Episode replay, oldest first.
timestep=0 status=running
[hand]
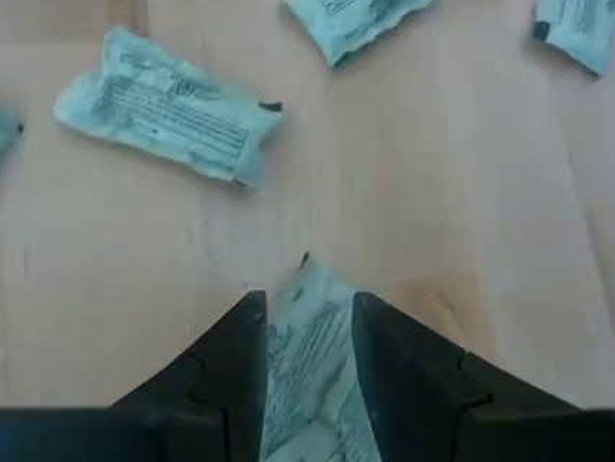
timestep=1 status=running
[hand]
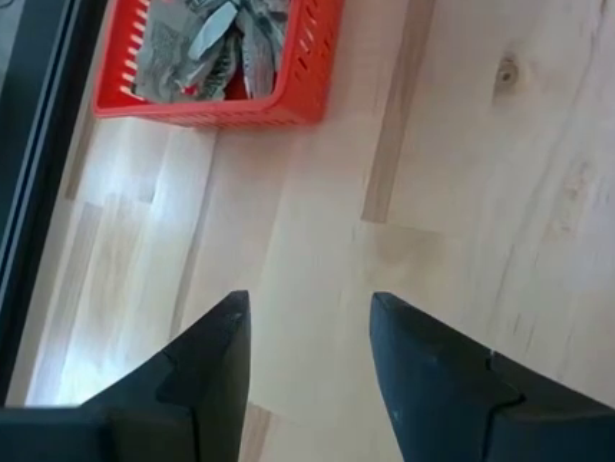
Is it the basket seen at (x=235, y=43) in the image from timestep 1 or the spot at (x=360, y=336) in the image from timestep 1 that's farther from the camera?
The basket seen at (x=235, y=43) in the image from timestep 1
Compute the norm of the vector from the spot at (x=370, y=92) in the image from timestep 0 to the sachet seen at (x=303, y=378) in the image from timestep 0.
87 mm
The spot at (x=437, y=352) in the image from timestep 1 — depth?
76 mm
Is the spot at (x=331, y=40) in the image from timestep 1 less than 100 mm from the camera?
No
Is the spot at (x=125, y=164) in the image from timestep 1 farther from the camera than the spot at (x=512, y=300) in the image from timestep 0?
Yes
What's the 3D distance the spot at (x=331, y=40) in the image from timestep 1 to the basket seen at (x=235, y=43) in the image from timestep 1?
53 mm
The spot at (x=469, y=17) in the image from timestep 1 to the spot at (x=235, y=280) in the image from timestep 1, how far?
160 mm
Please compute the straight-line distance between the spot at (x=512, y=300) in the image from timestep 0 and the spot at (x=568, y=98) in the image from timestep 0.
74 mm
